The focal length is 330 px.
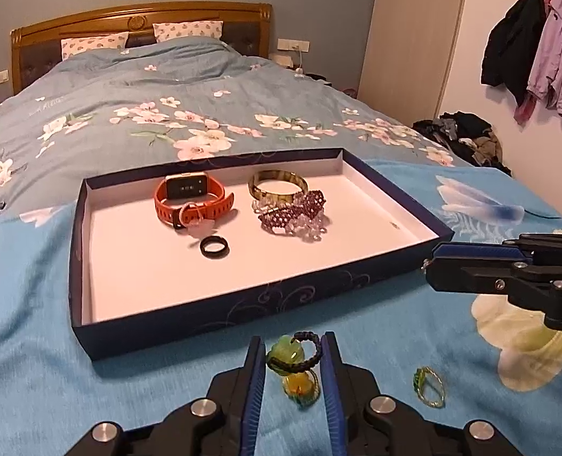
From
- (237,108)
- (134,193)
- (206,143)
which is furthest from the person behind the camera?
(237,108)

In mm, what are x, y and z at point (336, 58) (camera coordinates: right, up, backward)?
(438, 1388, -2398)

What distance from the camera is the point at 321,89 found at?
1281mm

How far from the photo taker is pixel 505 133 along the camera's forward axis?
144.3 centimetres

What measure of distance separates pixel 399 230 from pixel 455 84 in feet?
6.307

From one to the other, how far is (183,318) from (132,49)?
1940 millimetres

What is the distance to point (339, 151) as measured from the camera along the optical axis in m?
0.393

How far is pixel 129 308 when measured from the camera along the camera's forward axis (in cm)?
19.6

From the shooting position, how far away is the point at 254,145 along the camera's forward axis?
0.614 metres

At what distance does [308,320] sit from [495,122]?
6.127 feet

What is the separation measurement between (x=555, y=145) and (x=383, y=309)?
1658 millimetres

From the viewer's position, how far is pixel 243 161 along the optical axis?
0.346 m

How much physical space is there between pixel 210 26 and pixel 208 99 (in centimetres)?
117.9

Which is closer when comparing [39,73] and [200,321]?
[200,321]

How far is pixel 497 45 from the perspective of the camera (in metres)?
1.239

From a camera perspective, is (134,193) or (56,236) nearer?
(56,236)

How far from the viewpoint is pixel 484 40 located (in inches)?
55.18

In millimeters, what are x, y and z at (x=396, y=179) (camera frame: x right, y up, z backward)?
(149, 65, -406)

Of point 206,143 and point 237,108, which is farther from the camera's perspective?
point 237,108

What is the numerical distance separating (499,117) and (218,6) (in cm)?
185.5

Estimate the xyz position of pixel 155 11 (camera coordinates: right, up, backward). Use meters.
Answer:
(-0.806, 1.415, -1.665)

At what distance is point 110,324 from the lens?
5.98 inches

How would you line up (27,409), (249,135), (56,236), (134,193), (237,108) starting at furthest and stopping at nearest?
1. (237,108)
2. (249,135)
3. (134,193)
4. (56,236)
5. (27,409)
